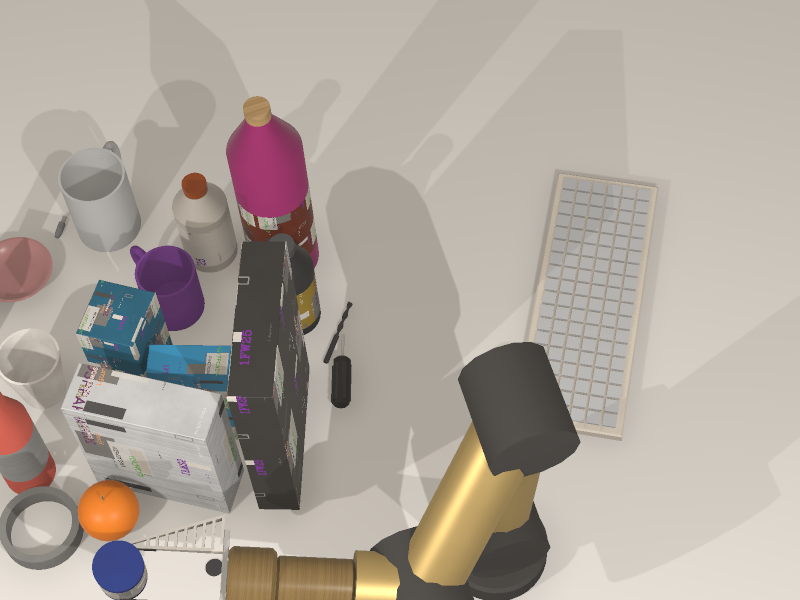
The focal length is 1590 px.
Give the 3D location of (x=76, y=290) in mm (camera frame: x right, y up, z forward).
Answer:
(-408, 12, 2008)

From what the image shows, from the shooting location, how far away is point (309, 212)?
6.282 ft

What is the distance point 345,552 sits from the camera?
1.820 m

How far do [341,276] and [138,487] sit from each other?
0.371 meters

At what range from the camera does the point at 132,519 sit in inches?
71.12

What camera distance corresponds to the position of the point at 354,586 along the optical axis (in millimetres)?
1559

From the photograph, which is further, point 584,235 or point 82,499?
point 584,235

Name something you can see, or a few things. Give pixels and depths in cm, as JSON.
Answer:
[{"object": "screwdriver", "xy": [341, 379], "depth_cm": 190.7}]

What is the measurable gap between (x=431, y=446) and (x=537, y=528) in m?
0.234

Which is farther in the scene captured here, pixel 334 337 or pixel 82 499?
pixel 334 337

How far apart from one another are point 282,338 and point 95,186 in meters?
0.498

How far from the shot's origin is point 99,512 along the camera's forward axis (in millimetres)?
1789

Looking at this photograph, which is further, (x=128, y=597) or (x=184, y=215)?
(x=184, y=215)

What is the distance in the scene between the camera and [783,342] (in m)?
1.935

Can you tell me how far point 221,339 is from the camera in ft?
6.448

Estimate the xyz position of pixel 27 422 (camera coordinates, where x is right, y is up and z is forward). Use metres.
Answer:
(-0.412, -0.135, 1.763)

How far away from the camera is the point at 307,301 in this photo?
190.5cm

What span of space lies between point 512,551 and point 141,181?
2.435ft
